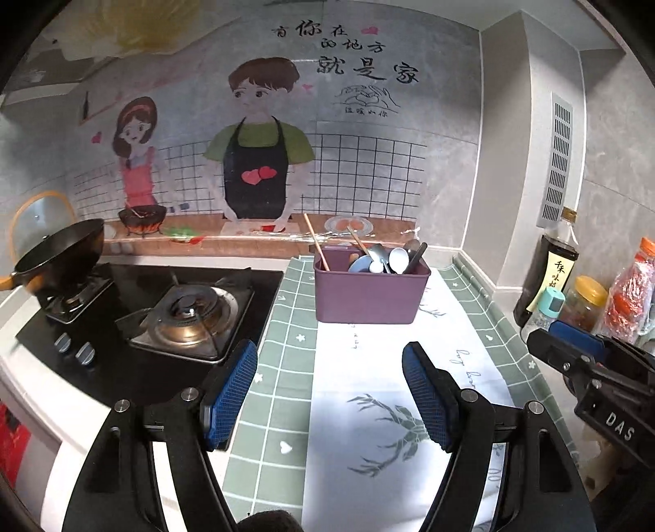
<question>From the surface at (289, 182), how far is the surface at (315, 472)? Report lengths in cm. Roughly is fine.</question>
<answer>It's about 56 centimetres.</answer>
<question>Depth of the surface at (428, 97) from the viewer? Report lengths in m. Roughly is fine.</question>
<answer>The camera is 0.44 metres from the surface at (428, 97).</answer>
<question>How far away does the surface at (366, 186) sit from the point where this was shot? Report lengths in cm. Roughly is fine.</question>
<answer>56 centimetres or so.</answer>
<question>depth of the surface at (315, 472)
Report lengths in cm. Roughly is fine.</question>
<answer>The camera is 21 centimetres from the surface at (315, 472).</answer>
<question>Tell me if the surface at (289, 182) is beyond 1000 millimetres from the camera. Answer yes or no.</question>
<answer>No</answer>
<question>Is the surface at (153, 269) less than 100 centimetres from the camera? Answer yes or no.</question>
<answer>Yes</answer>
